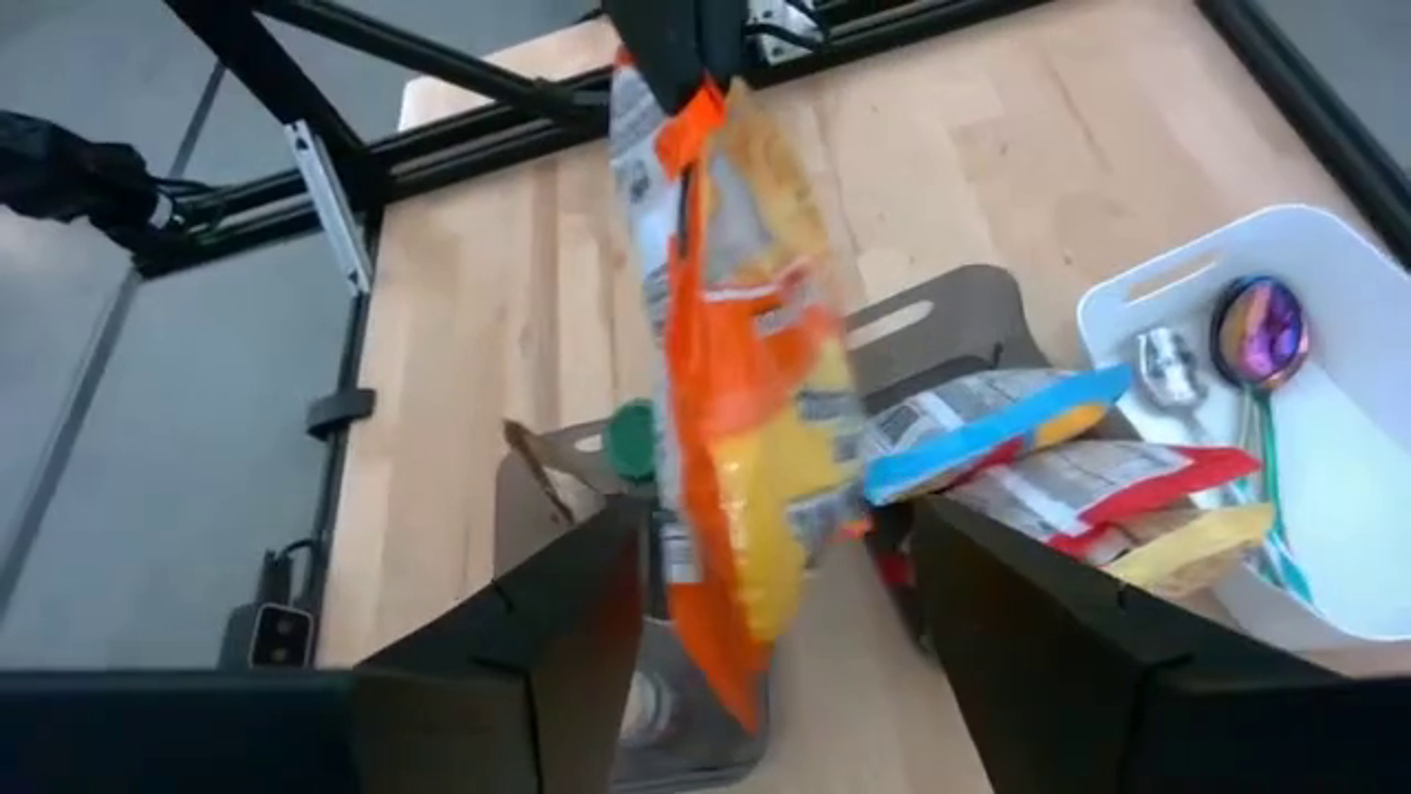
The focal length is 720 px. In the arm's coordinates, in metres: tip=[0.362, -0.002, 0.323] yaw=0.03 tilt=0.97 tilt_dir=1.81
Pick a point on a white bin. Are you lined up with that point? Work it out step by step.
White bin: at (1345, 400)
Where the gripper would land if lowered vertically: (777, 522)
Error right in the picture ≈ 0.262 m
Error up in the picture ≈ 0.168 m
Picture right, in the arm's axes = (cos(yaw), sin(yaw)) = (cos(0.03), sin(0.03)) = (1.000, 0.030)
Picture up, in the arm's axes = (-sin(yaw), cos(yaw)) = (-0.030, 1.000)
Move = error right × picture right + error up × picture up = 0.262 × (1.000, 0.030) + 0.168 × (-0.030, 1.000) = (0.257, 0.176) m
Goal = tip + move = (0.362, -0.002) + (0.257, 0.176) = (0.619, 0.174) m
Length of the move = √(0.257² + 0.176²) = 0.311 m
Lined up (within 0.02 m)? 0.311 ≥ 0.02, so no
